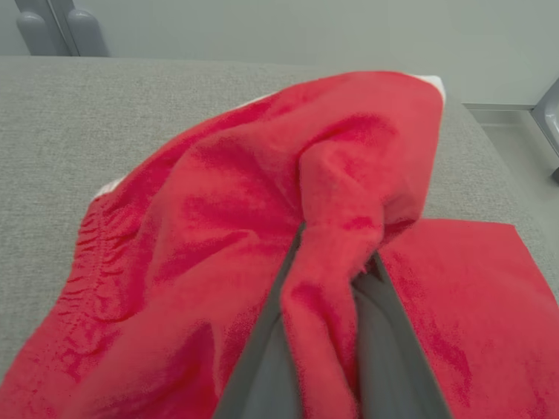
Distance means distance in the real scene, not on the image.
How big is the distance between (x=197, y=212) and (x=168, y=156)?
44 mm

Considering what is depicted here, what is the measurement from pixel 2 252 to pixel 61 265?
31mm

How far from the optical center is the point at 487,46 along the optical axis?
672 mm

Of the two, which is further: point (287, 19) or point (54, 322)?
point (287, 19)

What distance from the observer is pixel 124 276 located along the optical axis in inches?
5.68

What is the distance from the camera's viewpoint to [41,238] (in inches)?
8.17

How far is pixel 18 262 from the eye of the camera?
7.84 inches

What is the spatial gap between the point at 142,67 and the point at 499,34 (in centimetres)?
67.7

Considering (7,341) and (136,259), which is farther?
(7,341)

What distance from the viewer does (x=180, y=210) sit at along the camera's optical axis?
0.413 feet

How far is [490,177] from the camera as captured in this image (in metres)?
0.27

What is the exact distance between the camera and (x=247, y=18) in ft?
1.93

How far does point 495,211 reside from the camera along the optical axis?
25.4 cm

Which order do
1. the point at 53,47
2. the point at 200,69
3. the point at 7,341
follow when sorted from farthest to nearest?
the point at 53,47, the point at 200,69, the point at 7,341

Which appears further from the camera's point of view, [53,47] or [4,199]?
[53,47]

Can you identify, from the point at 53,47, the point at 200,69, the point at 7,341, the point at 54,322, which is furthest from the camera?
the point at 53,47

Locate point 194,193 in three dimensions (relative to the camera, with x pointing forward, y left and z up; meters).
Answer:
(0.126, 0.027, 0.005)

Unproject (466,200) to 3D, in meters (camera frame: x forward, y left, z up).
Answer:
(0.259, -0.140, 0.006)

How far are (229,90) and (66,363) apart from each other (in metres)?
0.23

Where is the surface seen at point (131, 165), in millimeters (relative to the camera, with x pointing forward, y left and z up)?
(243, 93, 28)

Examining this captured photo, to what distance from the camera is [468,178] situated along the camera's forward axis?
0.27 m

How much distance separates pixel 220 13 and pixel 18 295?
523mm

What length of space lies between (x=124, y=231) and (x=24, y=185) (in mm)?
113
